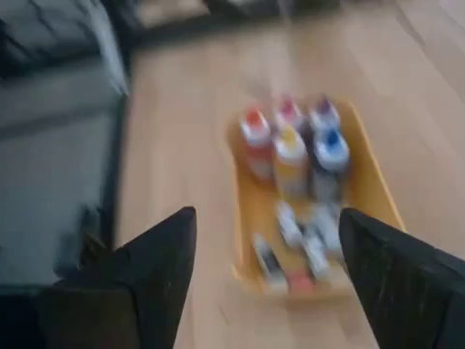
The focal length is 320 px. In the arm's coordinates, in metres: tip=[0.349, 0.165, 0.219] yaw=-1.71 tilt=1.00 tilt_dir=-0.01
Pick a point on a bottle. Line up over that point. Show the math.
Bottle: pixel (292, 169)
Where the gripper would land: (298, 336)
Offset right in the image: about 0.011 m
Offset up in the image: about 0.136 m
Image right, in the arm's axes = (cos(yaw), sin(yaw)) = (cos(-1.71), sin(-1.71)) = (-0.139, -0.990)
Image up, in the arm's axes = (-sin(yaw), cos(yaw)) = (0.990, -0.139)
Move = offset right * image right + offset up * image up = 0.011 * (-0.139, -0.990) + 0.136 * (0.990, -0.139) = (0.133, -0.030) m
New position = tip + move = (0.349, 0.165) + (0.133, -0.030) = (0.482, 0.135) m
Length of the move = sqrt(0.133^2 + (-0.030)^2) = 0.136 m
Lined up before moving (within 0.02 m)? 0.136 >= 0.02, so no
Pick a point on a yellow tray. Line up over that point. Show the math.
Yellow tray: pixel (367, 194)
Where the gripper would land: (298, 336)
Offset right in the image: about 0.082 m
Offset up in the image: about 0.115 m
Image right, in the arm's axes = (cos(yaw), sin(yaw)) = (cos(-1.71), sin(-1.71)) = (-0.139, -0.990)
Image up, in the arm's axes = (-sin(yaw), cos(yaw)) = (0.990, -0.139)
Move = offset right * image right + offset up * image up = 0.082 * (-0.139, -0.990) + 0.115 * (0.990, -0.139) = (0.102, -0.097) m
New position = tip + move = (0.349, 0.165) + (0.102, -0.097) = (0.451, 0.068) m
Length of the move = sqrt(0.102^2 + (-0.097)^2) = 0.141 m
Lined up before moving (within 0.02 m)? 0.141 >= 0.02, so no
